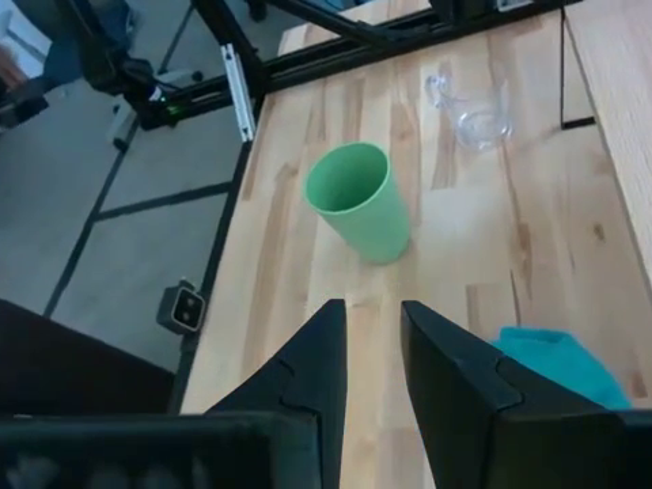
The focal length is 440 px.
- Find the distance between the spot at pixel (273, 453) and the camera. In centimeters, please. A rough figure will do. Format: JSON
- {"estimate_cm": 4}
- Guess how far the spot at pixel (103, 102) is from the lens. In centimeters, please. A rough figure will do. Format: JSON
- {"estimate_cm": 317}
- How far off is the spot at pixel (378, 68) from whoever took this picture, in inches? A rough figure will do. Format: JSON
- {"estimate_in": 27}
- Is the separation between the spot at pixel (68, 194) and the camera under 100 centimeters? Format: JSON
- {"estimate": false}
